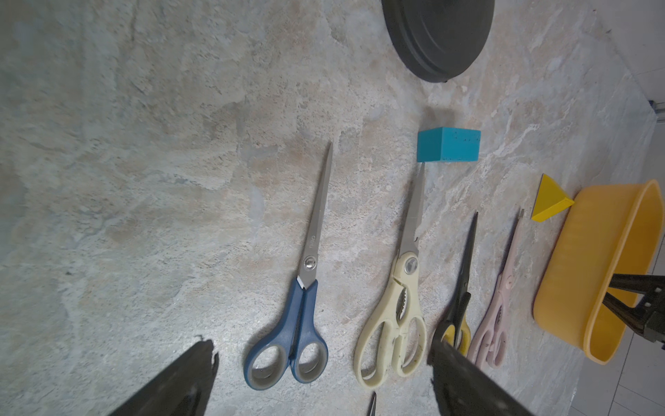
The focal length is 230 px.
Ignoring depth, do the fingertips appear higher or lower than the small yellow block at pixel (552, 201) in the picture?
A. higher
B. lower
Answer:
B
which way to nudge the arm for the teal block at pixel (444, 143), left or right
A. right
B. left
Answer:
A
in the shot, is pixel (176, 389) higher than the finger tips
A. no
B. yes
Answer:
A
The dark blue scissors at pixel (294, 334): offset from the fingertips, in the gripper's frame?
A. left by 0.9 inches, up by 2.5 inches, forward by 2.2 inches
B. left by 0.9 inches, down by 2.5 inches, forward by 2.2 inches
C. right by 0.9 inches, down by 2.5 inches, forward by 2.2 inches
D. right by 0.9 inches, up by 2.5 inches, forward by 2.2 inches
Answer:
B
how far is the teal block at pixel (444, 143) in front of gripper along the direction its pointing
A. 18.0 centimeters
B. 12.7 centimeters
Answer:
B
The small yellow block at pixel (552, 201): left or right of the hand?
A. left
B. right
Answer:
B
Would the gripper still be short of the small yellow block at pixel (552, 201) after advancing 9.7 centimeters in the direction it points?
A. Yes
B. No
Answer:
A
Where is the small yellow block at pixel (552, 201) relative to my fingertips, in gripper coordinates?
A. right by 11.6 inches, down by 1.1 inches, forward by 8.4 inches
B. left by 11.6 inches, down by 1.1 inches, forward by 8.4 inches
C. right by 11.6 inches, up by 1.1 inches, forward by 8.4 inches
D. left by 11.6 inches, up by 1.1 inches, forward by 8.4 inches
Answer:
A
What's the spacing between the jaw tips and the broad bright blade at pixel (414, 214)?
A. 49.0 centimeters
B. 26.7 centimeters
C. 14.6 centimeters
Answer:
C
